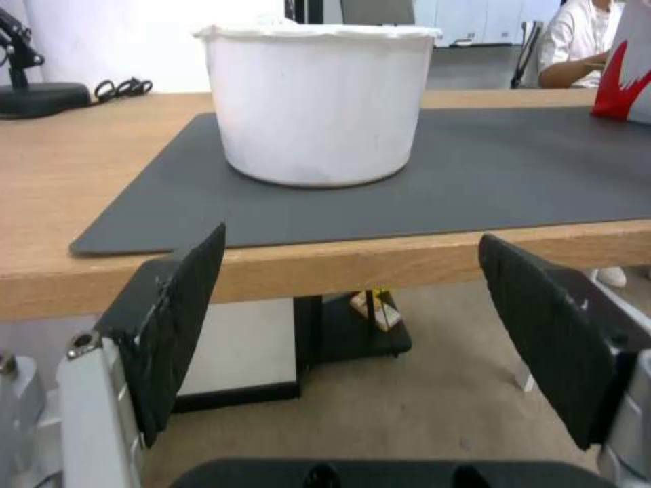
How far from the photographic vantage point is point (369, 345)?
123.2 centimetres

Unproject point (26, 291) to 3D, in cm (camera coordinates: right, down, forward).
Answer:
(-18.9, 2.2, 20.4)

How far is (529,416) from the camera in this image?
1085 mm

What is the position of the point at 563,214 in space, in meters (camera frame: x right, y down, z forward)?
(0.187, -0.018, 0.257)

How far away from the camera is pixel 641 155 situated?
368 mm

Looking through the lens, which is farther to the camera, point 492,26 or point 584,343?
point 492,26

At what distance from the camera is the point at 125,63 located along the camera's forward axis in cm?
74.8

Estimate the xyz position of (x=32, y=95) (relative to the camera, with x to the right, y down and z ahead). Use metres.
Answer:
(-0.501, -0.191, 0.553)

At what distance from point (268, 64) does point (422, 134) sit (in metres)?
0.26

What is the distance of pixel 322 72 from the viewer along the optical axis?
23.8cm

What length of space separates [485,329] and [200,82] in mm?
1291

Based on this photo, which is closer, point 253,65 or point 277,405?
point 253,65

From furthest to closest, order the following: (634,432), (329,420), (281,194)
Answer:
(329,420), (281,194), (634,432)

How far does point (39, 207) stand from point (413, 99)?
1.057 feet

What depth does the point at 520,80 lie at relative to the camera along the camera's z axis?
6.973 feet

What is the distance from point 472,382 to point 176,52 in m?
1.21

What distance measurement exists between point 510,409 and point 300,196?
3.750ft

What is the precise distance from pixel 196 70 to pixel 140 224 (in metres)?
0.64

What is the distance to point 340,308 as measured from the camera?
1385mm

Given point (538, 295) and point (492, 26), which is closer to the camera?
point (538, 295)

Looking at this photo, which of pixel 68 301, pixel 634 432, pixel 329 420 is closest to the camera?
pixel 634 432

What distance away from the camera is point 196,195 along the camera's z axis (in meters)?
0.28

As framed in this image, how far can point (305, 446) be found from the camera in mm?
998
